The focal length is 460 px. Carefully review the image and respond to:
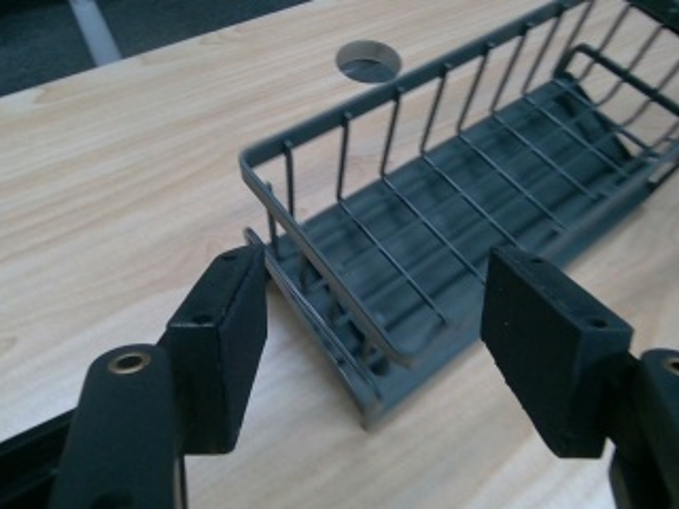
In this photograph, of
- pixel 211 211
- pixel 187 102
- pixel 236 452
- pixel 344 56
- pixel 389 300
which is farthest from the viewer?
pixel 344 56

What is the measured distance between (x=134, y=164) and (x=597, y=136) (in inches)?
11.89

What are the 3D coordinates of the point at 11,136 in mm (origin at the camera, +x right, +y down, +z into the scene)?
(-204, -73, 278)

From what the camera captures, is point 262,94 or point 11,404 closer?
point 11,404

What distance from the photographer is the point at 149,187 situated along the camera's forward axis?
268mm

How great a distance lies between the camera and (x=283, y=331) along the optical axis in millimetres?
232

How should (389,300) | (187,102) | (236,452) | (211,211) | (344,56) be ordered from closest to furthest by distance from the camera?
(236,452) < (389,300) < (211,211) < (187,102) < (344,56)

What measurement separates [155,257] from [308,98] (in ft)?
0.496

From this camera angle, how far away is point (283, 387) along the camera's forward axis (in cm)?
21.9

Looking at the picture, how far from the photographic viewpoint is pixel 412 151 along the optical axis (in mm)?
300

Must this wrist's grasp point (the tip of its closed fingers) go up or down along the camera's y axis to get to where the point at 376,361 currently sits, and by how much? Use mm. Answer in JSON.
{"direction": "down", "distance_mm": 43}

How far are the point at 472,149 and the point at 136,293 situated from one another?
220 millimetres

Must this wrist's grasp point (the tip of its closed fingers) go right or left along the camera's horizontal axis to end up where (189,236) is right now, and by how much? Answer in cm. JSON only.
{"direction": "left", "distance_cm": 9.2}

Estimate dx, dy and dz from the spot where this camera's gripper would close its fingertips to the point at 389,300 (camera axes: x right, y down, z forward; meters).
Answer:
(0.018, 0.017, 0.127)

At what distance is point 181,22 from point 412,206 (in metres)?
1.356

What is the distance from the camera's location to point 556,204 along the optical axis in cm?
28.2

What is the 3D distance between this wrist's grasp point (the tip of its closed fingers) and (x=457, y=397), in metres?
0.136

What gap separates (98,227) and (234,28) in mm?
192

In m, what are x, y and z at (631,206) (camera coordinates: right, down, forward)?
(0.182, -0.030, 0.289)

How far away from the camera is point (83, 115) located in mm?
291

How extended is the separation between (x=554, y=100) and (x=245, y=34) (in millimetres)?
232

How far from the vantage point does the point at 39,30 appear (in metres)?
1.290

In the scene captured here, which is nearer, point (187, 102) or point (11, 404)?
point (11, 404)

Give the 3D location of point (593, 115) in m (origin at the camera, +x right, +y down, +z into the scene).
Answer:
(0.177, -0.097, 0.323)

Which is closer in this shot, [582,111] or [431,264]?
[431,264]

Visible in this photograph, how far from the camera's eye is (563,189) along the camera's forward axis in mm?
288

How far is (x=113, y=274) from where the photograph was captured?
0.240 metres
